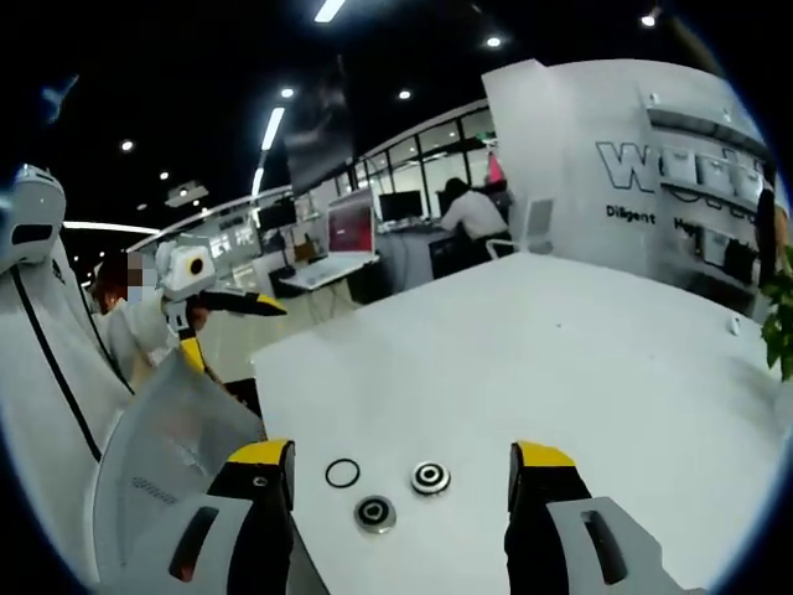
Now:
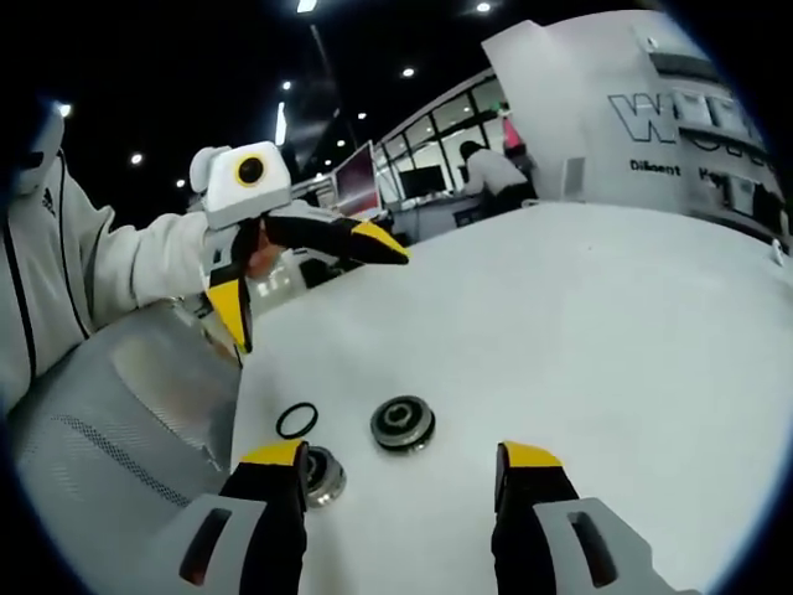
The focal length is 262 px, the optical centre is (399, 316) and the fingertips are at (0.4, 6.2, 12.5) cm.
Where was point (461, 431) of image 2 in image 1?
[467, 477]
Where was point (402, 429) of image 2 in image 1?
[431, 483]
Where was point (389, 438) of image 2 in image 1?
[426, 489]
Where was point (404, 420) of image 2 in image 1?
[433, 478]
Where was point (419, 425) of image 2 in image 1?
[442, 481]
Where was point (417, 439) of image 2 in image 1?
[440, 488]
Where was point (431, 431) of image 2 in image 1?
[449, 484]
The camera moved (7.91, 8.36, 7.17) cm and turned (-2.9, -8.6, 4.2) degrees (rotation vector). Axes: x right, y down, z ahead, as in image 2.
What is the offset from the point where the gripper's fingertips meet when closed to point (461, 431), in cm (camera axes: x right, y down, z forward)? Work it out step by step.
In image 1: (467, 477)
Lens distortion: too large to triangulate
Depth by eye ≈ 15.9 cm
Right of the camera ≈ 4.1 cm
Down from the camera ≈ 7.7 cm
From the fingertips = (right, down, depth) - fingertips = (4.1, 7.7, 15.9) - (0.4, 6.2, 12.5) = (3.7, 1.5, 3.4) cm
Between the fingers? no
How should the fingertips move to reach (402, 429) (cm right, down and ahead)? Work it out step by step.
In image 1: (431, 483)
Lens distortion: too large to triangulate
Depth by eye ≈ 15.2 cm
Right of the camera ≈ 0.2 cm
Down from the camera ≈ 7.0 cm
From the fingertips = (right, down, depth) - fingertips = (0.2, 7.0, 15.2) - (0.4, 6.2, 12.5) = (-0.2, 0.8, 2.7) cm
Between the fingers? no
